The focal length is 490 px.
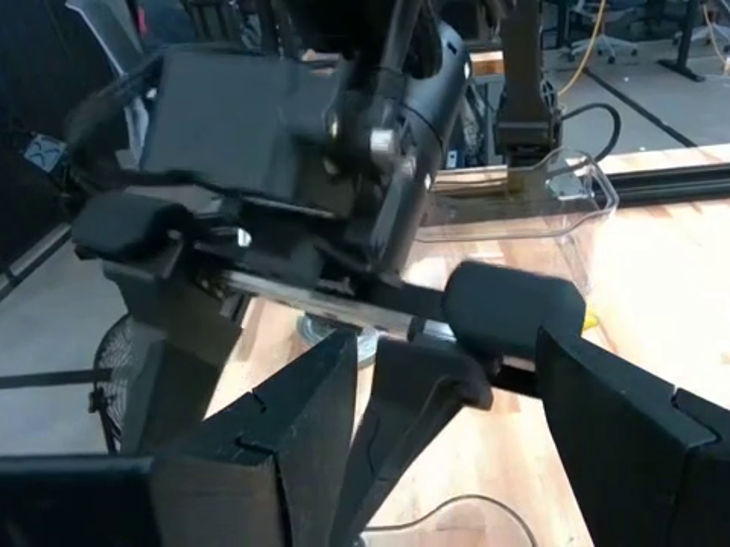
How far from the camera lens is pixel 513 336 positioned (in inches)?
4.88

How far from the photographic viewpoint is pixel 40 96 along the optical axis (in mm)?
2587

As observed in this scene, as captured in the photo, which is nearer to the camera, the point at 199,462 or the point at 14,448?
the point at 199,462

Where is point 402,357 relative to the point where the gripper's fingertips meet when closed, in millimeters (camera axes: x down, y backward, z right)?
(5, -28, -10)

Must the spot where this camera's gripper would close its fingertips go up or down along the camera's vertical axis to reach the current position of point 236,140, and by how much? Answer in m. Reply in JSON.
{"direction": "up", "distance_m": 0.049}

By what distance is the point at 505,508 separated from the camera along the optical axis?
1.090 ft

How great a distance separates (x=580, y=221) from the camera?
48.2cm

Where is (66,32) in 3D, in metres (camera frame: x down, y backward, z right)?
(-1.291, -2.779, -1.593)

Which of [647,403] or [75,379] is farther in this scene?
[75,379]

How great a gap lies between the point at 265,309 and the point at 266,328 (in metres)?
0.04

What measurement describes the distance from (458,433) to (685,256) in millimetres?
357

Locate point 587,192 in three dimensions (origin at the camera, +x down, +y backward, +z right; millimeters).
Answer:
(-97, -566, 264)

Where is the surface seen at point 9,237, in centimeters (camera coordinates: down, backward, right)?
(-16.2, -237.6, -160.2)

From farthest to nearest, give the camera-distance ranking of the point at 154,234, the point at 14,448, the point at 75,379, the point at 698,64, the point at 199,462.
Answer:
the point at 698,64, the point at 75,379, the point at 14,448, the point at 154,234, the point at 199,462

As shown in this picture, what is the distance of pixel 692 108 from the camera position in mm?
3043

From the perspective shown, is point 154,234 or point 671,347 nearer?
point 154,234

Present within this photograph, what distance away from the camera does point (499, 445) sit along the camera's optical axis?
1.224 ft

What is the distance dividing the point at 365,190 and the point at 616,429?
95 mm

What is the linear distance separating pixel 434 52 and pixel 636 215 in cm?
53.8

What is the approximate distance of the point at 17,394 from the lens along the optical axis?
1.71 meters

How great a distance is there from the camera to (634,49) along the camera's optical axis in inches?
157.65

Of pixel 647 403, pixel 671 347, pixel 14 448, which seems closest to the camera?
pixel 647 403

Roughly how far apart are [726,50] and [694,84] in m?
0.71

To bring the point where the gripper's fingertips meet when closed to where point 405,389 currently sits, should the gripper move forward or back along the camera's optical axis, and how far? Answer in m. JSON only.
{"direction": "forward", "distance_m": 0.029}

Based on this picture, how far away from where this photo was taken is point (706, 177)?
0.65 metres

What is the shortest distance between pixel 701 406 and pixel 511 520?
0.995 feet

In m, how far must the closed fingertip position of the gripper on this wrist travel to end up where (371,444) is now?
0.05
